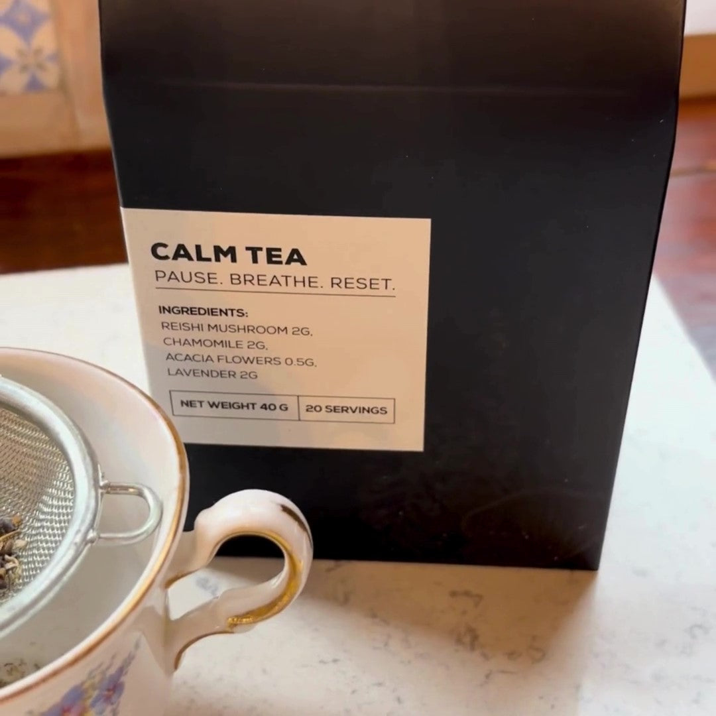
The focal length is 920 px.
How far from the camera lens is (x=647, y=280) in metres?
0.31

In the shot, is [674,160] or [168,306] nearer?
[168,306]

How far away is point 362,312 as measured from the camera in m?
0.32

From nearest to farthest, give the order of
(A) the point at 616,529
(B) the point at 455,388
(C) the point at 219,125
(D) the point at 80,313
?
(C) the point at 219,125 < (B) the point at 455,388 < (A) the point at 616,529 < (D) the point at 80,313

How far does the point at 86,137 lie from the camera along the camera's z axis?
72cm

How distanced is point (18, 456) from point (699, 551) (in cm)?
29

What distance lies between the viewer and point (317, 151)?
0.29 m

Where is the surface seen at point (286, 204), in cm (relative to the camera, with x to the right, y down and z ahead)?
(-2, -5, 30)

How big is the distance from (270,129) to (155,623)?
0.16 meters

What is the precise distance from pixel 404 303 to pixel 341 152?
0.19 feet

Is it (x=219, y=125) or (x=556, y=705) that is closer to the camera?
(x=219, y=125)

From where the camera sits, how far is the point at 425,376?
0.34 meters

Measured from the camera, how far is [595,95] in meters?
0.27

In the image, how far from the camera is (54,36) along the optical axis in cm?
67

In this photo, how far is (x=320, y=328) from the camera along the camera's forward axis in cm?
33

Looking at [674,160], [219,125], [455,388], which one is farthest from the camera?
[674,160]

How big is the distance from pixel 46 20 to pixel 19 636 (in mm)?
494

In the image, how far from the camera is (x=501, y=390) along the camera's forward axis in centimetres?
34

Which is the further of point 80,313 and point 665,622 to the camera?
point 80,313

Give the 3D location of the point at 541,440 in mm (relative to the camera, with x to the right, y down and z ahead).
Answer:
(70, 31, 350)

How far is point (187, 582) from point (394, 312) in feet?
0.51

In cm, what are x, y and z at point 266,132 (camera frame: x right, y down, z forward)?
(-3, -7, 28)

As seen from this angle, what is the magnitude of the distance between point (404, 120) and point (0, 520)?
20cm
